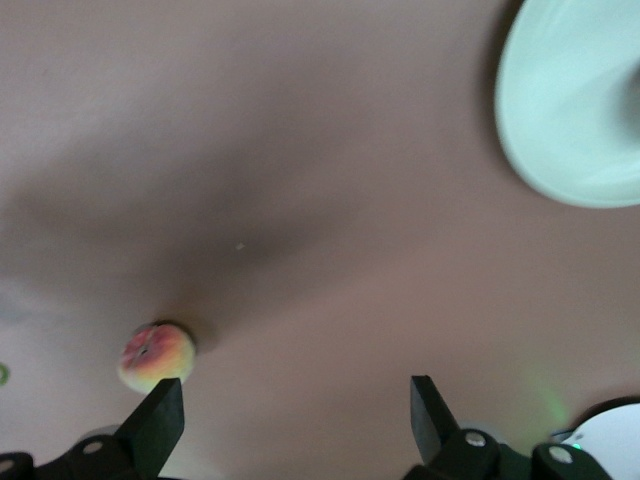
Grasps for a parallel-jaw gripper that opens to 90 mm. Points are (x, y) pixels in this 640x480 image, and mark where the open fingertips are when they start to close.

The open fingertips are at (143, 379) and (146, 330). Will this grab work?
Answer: Yes

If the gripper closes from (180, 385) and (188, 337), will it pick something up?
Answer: No

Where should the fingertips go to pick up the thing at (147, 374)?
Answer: [[114, 350], [194, 366]]

